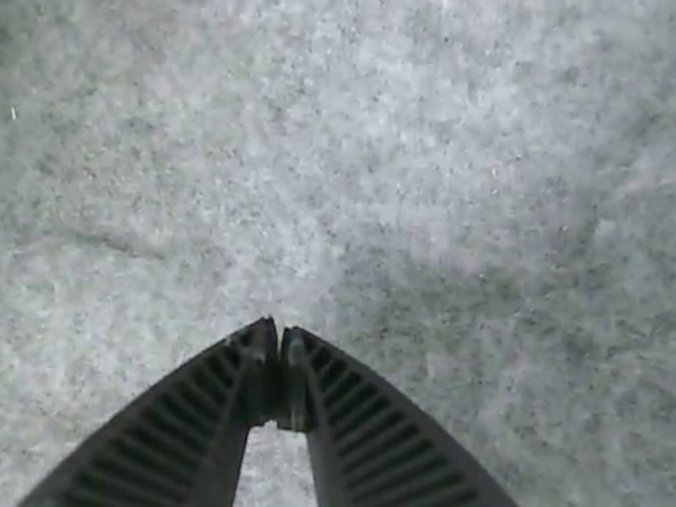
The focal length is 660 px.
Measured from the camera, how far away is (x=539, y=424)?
0.15 m

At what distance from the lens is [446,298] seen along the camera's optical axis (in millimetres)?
152

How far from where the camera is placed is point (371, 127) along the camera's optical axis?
0.524ft

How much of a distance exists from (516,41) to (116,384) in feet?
0.41

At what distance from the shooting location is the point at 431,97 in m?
0.16

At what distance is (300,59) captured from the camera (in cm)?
16.3

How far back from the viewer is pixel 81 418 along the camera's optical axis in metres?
0.16

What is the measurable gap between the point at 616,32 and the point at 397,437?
114mm

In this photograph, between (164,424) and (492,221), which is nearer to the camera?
(164,424)

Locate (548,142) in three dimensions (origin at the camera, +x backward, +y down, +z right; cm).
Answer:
(-15.5, -2.6, 4.9)

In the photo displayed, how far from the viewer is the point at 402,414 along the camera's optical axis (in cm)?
10.3

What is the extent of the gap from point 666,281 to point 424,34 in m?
0.08

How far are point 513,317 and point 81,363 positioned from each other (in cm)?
10.2

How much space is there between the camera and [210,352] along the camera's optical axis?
117 millimetres

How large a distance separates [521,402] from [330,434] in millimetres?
64

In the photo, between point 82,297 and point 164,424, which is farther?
point 82,297

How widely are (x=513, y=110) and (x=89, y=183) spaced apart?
0.345 ft

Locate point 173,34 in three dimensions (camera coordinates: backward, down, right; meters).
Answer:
(-0.166, -0.056, -0.042)

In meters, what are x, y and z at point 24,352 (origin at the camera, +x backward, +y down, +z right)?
(-0.159, 0.024, -0.075)

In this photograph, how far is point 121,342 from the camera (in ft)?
0.52

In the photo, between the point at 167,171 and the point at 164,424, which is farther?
the point at 167,171
